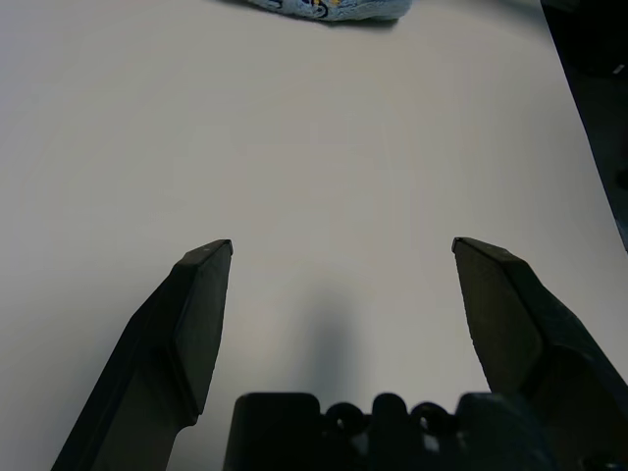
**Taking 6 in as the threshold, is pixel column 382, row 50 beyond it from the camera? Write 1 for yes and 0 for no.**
1

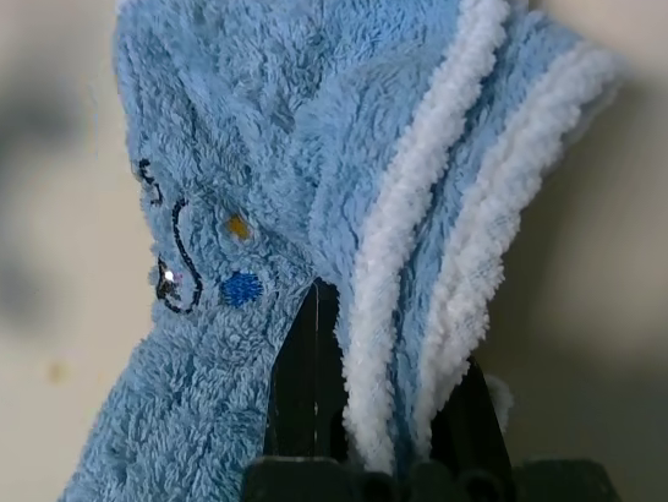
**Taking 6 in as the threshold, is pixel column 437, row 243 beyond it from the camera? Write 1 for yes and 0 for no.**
0

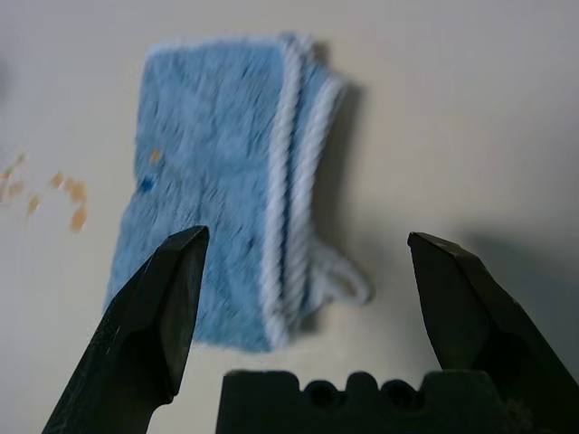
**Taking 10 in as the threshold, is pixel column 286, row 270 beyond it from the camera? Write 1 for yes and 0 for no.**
0

